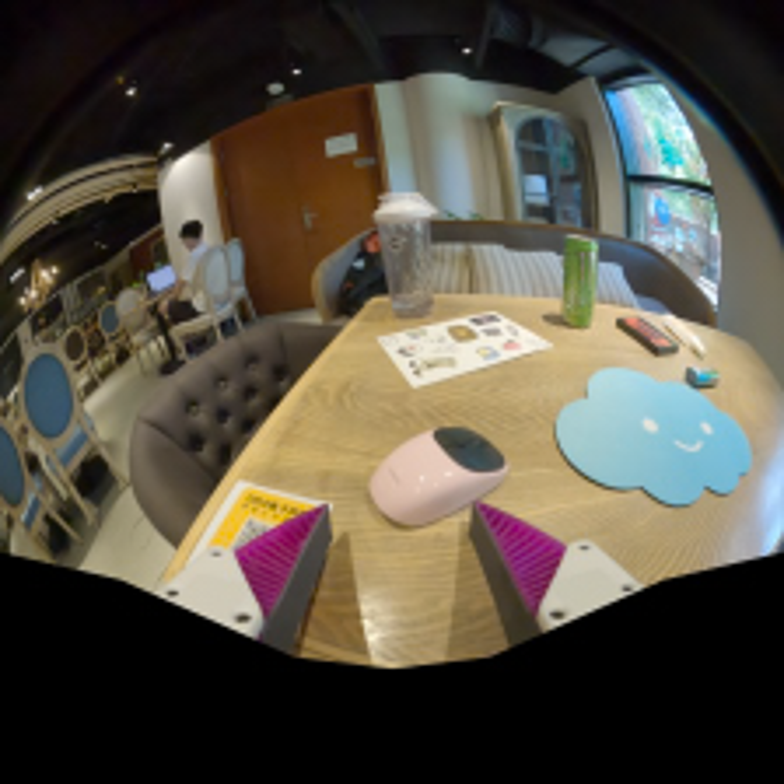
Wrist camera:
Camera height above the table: 190 millimeters
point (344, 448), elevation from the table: 0 millimeters
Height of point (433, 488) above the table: 25 millimeters
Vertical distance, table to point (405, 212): 185 millimeters
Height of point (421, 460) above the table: 31 millimeters
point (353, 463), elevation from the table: 0 millimeters
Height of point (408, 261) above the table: 104 millimeters
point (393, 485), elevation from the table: 23 millimeters
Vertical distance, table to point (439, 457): 31 millimeters
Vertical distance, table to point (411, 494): 22 millimeters
